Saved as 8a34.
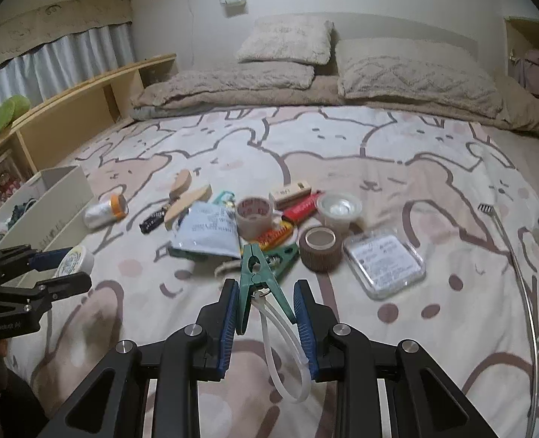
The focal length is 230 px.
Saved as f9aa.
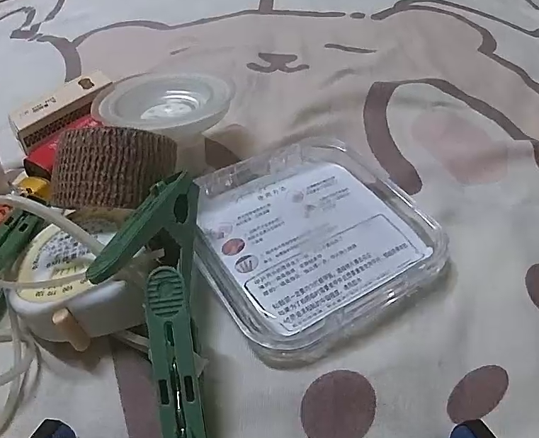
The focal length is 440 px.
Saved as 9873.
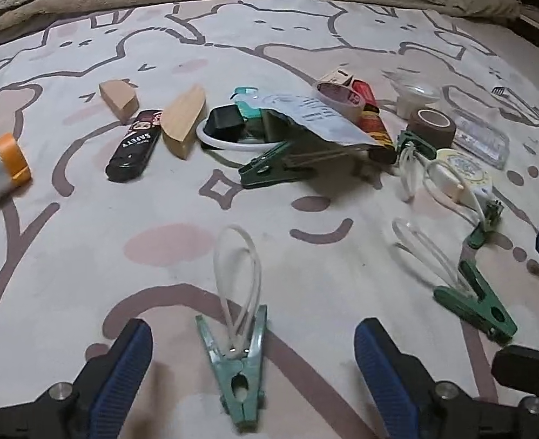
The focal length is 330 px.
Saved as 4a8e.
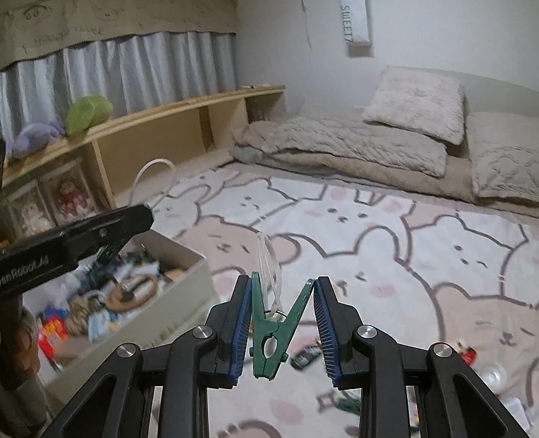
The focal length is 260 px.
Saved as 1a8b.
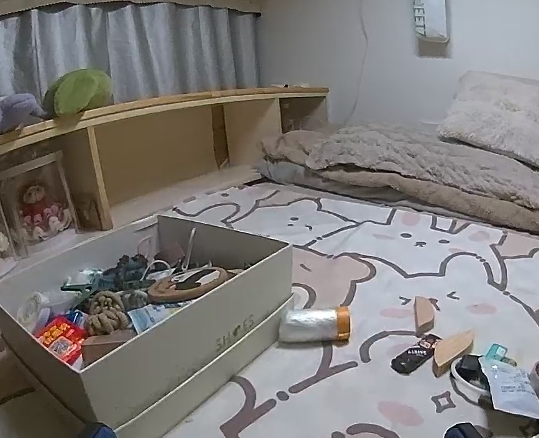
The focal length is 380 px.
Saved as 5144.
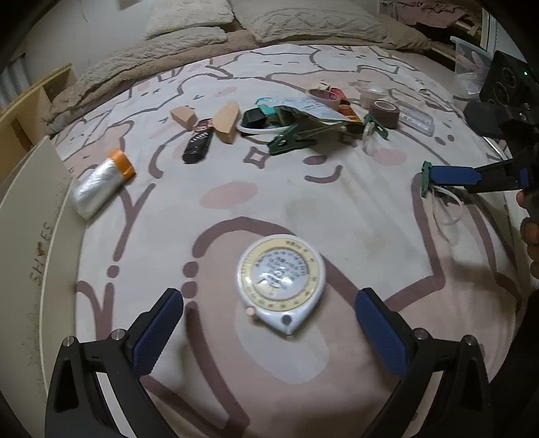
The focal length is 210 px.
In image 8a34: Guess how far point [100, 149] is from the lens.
It's roughly 72 centimeters from the lens.

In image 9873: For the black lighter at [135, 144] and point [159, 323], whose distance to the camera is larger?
The farther one is the black lighter at [135, 144].

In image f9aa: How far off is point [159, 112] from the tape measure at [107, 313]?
They're about 8 centimeters apart.

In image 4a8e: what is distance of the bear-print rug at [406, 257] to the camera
46 centimeters.

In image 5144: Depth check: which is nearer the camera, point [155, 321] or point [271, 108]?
Point [155, 321] is closest.

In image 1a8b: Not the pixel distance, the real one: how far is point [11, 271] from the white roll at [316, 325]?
Looks like 66 centimeters.

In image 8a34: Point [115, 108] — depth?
Its depth is about 103 centimeters.

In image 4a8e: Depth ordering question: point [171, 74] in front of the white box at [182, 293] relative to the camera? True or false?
false

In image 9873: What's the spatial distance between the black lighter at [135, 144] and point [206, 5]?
Looks like 49 centimeters.

